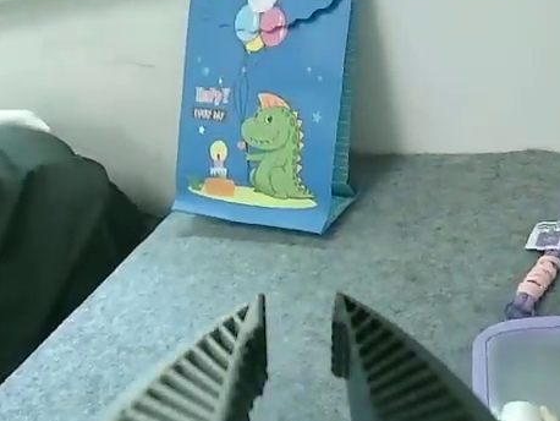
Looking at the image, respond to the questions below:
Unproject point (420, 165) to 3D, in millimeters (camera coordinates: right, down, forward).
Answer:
(143, -46, 561)

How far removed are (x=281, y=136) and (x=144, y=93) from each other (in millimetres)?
253

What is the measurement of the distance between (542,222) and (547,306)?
94 mm

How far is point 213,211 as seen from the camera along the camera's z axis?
22.16 inches

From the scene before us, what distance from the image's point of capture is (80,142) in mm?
816

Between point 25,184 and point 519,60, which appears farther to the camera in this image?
point 25,184

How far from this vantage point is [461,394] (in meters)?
0.094

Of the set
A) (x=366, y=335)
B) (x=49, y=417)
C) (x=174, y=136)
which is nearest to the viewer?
(x=366, y=335)

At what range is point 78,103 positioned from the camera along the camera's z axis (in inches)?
30.24

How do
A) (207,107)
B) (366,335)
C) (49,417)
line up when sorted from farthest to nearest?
(207,107)
(49,417)
(366,335)

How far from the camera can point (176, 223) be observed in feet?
2.013

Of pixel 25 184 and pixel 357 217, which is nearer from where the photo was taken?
pixel 357 217

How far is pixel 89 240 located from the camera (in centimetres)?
66.1

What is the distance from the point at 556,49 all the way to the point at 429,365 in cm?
44.9

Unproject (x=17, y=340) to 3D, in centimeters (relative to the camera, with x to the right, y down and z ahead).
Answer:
(-29.6, 14.8, 64.3)

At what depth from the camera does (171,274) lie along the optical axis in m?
0.533

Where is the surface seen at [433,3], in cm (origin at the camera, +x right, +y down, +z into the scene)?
(13.7, -18.4, 49.2)

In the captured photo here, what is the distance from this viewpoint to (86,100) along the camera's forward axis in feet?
2.493

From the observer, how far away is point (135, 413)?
0.300 feet

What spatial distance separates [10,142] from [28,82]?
186 mm

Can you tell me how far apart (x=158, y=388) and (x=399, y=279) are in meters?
0.355

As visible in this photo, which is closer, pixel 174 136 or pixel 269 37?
pixel 269 37

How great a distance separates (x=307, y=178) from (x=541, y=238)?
20.7 centimetres
